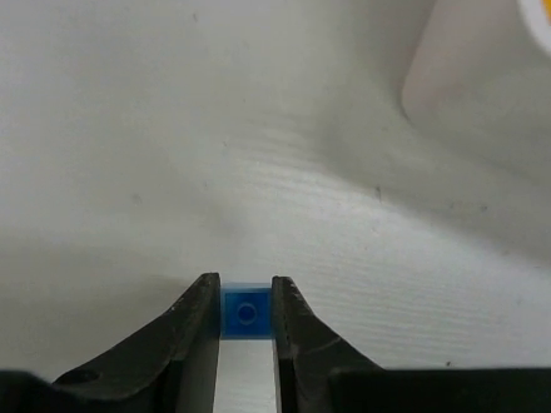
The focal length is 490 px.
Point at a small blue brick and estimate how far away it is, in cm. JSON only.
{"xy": [243, 302], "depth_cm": 15.0}
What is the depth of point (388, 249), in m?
0.188
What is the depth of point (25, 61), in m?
0.168
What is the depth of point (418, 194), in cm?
18.9
